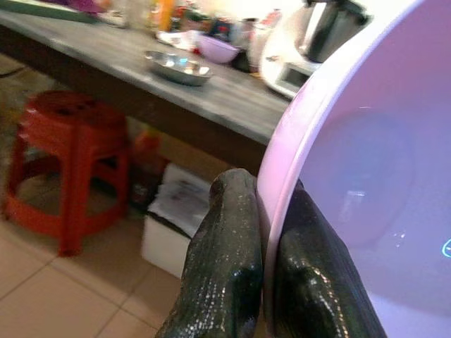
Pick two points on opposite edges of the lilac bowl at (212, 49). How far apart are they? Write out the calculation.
Actual size: about 12.7 cm
Edges: (199, 43), (233, 58)
Apparent size = sqrt((233 - 199)^2 + (58 - 43)^2) = 37 px
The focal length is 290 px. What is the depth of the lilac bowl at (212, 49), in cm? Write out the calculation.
Depth = focal length * actual size / apparent size = 290 * 12.7 / 37 = 99.5 cm
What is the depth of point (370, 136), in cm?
12.1
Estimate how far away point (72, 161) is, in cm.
84.9
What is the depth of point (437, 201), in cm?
13.7
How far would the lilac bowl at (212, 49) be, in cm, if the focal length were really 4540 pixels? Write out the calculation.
Depth = focal length * actual size / apparent size = 4540 * 12.7 / 37 = 1558.3 cm
